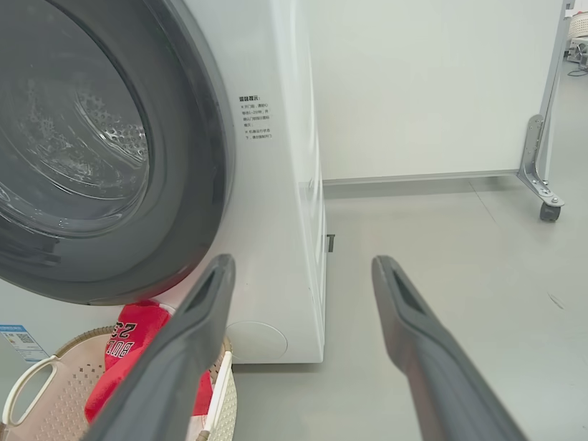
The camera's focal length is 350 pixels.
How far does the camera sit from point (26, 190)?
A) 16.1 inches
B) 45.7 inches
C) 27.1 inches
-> A) 16.1 inches
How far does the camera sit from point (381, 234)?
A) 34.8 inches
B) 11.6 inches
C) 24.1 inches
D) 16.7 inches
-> A) 34.8 inches
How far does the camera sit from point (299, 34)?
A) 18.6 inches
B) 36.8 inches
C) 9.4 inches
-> A) 18.6 inches
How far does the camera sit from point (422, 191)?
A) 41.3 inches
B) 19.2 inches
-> A) 41.3 inches
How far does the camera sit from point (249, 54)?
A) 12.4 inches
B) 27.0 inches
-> A) 12.4 inches
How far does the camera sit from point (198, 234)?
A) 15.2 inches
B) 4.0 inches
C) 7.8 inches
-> A) 15.2 inches
